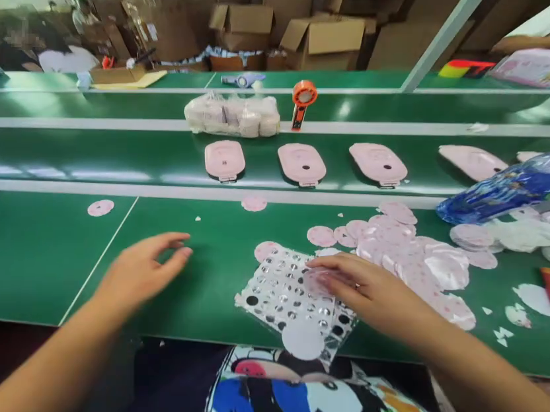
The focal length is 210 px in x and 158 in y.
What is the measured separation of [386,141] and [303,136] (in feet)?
0.78

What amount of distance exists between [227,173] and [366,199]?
0.31 m

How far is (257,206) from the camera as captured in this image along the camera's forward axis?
42.0cm

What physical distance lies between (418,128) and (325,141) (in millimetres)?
315

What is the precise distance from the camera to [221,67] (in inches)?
67.80

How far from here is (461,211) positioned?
415 millimetres

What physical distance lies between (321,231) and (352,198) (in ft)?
0.43

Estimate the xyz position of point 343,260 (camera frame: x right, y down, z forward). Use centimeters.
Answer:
(7.2, 7.8, 24.4)

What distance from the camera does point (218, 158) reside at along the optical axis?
1.576 feet

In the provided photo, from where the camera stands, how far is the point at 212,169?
0.47 meters

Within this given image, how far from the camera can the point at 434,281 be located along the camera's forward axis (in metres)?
0.36

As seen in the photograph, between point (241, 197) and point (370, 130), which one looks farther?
point (370, 130)

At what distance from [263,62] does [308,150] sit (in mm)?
1970

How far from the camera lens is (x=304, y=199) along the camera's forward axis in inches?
17.67

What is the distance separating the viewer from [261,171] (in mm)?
510

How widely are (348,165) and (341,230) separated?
24.6 cm

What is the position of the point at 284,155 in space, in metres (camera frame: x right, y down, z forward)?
(0.021, -0.166, 0.516)

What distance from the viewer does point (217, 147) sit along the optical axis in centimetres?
51.5

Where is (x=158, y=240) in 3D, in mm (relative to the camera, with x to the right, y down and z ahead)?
(-150, 59, 250)
